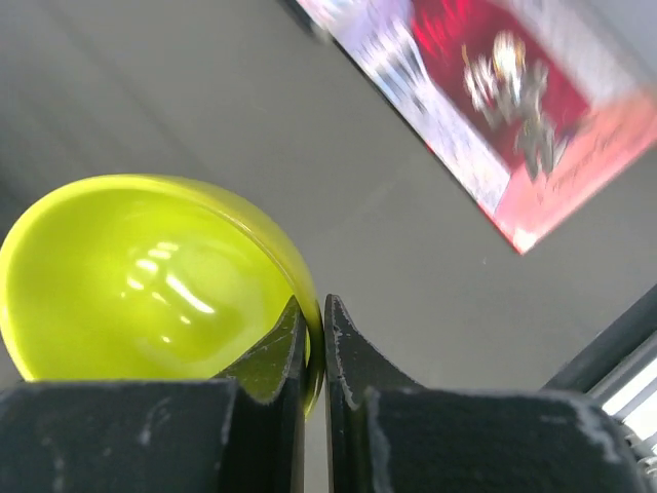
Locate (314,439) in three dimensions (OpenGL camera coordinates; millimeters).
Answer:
(-4, -53, -112)

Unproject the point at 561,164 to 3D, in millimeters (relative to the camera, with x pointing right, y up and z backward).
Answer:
(157, 57, -269)

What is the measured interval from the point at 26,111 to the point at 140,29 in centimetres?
9.6

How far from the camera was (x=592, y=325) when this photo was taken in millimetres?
283

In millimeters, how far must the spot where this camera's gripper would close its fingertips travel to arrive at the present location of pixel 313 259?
130

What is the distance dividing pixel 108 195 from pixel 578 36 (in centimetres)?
29.7

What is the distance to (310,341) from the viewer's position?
0.099 m

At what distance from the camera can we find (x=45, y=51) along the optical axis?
0.881 ft

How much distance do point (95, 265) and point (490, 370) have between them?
0.255 meters

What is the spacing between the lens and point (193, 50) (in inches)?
10.61

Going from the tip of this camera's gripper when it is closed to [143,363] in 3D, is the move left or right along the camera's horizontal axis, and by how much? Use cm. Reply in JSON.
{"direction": "left", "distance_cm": 7.4}

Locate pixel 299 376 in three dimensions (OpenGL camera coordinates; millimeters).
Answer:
(-6, -25, -78)

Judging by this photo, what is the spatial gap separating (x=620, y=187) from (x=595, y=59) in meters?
0.088

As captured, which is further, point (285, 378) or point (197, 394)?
point (285, 378)

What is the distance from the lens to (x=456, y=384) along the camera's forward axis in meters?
0.285

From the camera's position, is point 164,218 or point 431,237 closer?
point 164,218

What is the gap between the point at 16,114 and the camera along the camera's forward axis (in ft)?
0.887

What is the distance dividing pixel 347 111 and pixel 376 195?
0.060m

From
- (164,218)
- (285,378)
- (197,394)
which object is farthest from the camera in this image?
(164,218)

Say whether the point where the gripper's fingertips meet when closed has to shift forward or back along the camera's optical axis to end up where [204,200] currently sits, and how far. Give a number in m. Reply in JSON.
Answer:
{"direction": "back", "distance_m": 0.037}

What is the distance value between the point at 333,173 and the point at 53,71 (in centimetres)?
20.1

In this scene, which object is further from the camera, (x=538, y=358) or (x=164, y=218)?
(x=538, y=358)

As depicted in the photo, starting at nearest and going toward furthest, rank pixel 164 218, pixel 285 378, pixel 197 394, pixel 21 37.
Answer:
pixel 197 394 → pixel 285 378 → pixel 164 218 → pixel 21 37

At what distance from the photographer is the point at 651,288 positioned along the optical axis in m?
0.282

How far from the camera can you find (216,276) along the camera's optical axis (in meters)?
0.168

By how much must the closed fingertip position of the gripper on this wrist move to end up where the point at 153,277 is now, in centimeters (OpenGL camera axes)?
(-6.9, 0.9, -1.7)

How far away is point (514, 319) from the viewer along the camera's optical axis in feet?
0.925
